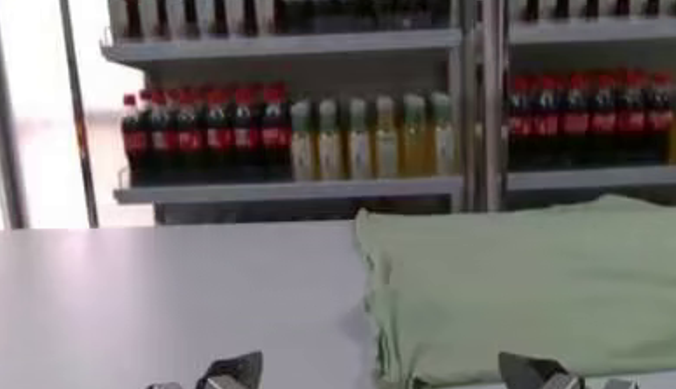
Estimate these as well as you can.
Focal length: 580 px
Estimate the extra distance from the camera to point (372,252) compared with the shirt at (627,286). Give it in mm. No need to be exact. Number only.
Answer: 120
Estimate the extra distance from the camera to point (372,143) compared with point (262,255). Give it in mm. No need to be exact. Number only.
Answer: 831
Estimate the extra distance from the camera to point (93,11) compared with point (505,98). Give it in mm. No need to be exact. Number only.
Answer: 625
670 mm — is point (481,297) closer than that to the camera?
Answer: Yes
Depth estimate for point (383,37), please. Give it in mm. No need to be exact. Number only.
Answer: 1388
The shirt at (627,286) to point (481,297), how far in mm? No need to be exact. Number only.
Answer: 124
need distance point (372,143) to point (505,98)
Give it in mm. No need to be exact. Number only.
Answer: 337
